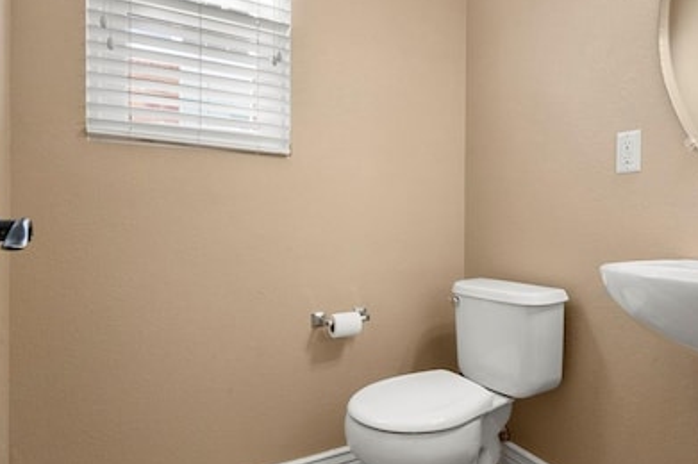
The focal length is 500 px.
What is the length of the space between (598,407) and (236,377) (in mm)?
1141

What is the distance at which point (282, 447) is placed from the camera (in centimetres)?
173

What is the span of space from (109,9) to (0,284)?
0.79 meters

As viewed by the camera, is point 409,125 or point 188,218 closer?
point 188,218

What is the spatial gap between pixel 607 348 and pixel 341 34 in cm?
137

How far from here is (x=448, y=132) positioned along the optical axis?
199 centimetres

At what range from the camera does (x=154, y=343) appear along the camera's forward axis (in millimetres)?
1565

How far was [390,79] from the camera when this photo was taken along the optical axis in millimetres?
1869

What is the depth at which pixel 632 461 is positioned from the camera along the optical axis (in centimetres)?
134

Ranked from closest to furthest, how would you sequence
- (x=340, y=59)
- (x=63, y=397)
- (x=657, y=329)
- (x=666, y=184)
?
1. (x=657, y=329)
2. (x=666, y=184)
3. (x=63, y=397)
4. (x=340, y=59)

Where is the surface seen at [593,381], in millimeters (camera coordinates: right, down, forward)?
(761, 462, 1469)

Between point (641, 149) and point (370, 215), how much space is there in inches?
36.5

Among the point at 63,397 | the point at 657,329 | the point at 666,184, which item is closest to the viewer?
the point at 657,329

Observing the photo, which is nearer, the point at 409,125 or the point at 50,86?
the point at 50,86

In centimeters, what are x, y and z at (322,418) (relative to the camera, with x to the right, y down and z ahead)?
(-8, 65, 178)

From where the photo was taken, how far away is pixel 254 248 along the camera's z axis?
5.49ft

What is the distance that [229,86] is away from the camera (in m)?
1.63

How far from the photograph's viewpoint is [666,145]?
124 cm

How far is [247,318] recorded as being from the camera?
65.7 inches

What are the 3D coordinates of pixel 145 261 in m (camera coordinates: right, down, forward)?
(-0.59, 0.09, 1.55)

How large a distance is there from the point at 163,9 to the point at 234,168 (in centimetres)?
50

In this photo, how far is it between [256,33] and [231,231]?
2.14 ft

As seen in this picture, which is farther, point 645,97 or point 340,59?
point 340,59
